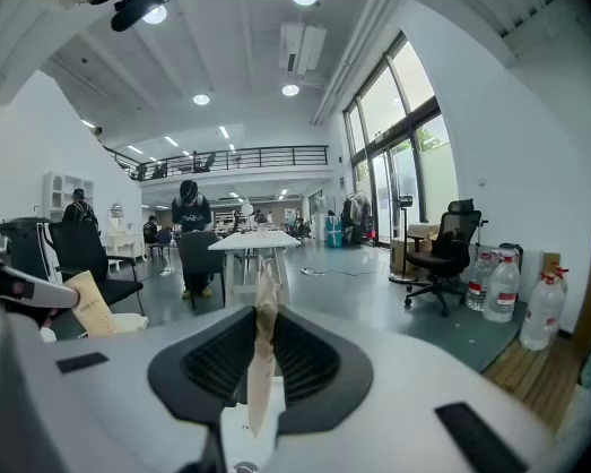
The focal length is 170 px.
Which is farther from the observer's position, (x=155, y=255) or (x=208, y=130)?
(x=208, y=130)

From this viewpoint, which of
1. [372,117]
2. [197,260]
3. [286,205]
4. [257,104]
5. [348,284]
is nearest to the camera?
[197,260]

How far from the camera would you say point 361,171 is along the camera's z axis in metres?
4.621

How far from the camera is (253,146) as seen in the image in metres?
5.567

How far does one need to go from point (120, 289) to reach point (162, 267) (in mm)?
2500

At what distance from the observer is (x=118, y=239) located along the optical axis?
2.493 meters

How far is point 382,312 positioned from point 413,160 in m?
2.948

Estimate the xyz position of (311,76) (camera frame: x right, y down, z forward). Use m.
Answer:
(0.657, -4.817, 4.009)

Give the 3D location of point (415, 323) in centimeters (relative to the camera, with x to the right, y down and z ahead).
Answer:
(100.0, 71.1, 122.4)

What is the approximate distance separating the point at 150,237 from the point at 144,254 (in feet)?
1.828

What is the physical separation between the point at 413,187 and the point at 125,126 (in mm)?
9223

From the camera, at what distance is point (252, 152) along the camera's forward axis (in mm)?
5622

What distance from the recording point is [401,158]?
10.346 feet

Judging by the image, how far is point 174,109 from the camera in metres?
4.123

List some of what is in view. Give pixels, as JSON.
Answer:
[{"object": "thin tan strip", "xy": [261, 336]}]

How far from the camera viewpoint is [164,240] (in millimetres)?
3723

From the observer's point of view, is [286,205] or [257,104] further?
[286,205]

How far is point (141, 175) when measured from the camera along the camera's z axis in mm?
4984
